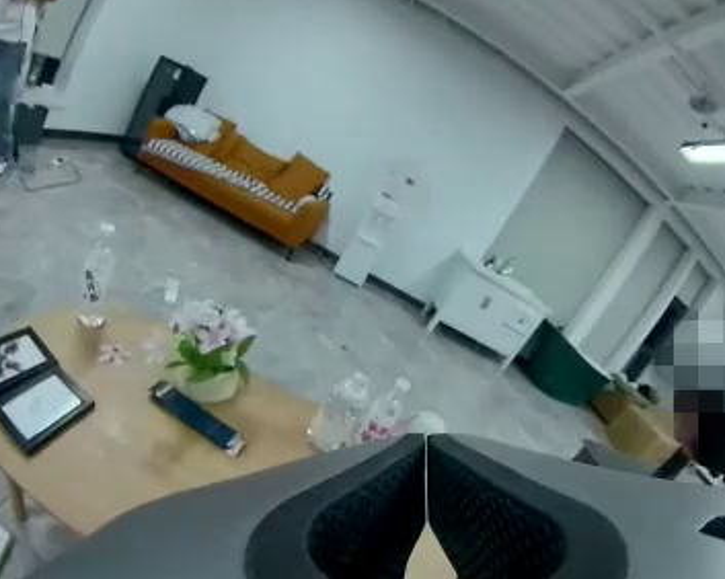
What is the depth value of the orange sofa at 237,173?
Approximately 266.0 cm.

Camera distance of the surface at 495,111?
Approximately 261.8 cm.

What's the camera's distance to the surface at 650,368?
Approximately 339.0 cm.

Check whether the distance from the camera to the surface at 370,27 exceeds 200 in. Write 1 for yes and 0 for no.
0

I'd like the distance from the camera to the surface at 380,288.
Approximately 326.4 cm.

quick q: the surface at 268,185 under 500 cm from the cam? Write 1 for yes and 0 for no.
1

